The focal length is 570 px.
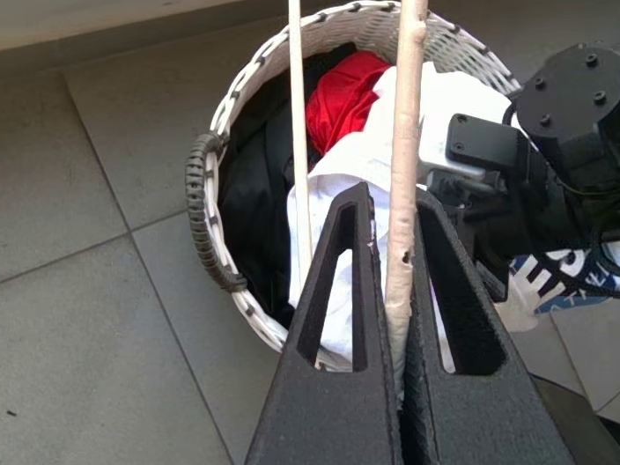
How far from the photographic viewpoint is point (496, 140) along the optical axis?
313mm

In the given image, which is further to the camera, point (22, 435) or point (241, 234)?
point (22, 435)

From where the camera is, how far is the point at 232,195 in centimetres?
51.2

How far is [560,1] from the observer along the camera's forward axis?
3.838 ft

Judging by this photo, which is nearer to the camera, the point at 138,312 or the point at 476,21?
the point at 138,312

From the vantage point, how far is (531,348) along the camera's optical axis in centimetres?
98.5

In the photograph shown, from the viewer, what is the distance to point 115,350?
72.9cm

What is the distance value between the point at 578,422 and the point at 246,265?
1.514 ft

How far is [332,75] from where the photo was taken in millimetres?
573

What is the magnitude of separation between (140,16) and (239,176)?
0.350 metres

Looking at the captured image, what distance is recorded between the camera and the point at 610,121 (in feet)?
0.850

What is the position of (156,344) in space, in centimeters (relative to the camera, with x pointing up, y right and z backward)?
(-14.5, -19.9, -74.9)

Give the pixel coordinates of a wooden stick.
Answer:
[404,166]

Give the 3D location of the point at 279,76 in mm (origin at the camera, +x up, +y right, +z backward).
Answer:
(160, -31, -584)

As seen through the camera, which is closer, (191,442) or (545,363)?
(191,442)

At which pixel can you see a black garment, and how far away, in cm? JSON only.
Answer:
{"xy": [252, 202], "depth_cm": 51.6}

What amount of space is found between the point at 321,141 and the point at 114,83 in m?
0.386

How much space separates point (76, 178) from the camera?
74.5 cm

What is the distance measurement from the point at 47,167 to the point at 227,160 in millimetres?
334
